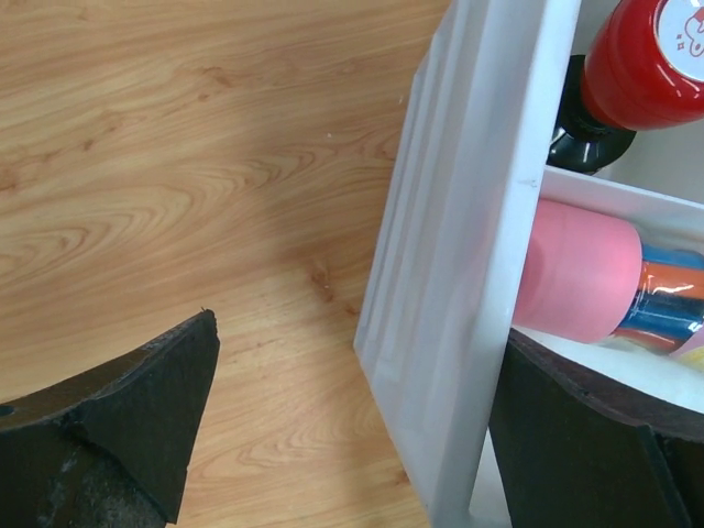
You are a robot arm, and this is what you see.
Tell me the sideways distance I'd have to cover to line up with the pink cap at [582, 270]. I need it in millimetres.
85mm to the right
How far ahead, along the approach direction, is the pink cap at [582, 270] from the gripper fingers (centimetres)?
2.6cm
